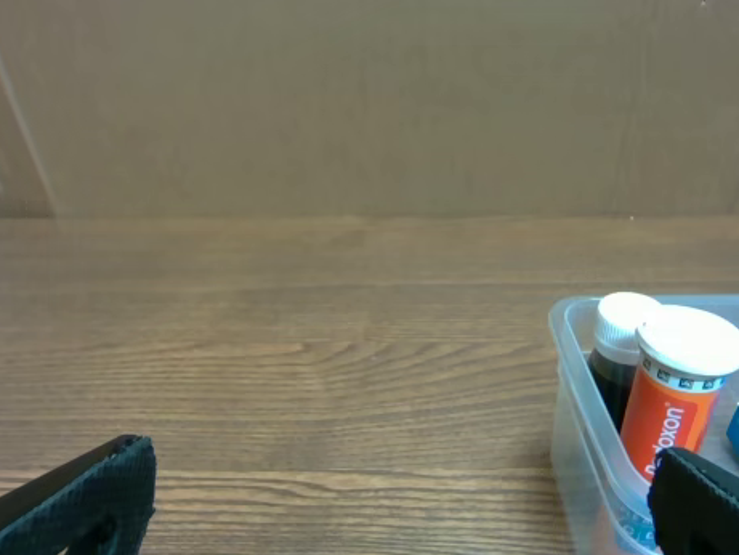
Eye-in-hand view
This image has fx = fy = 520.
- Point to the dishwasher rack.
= Not in the image.
- distance camera the brown cardboard wall at (366, 103)
[cm] Number only.
= 55.7
- Estimate depth: the orange bottle. [cm] Number only.
= 16.5
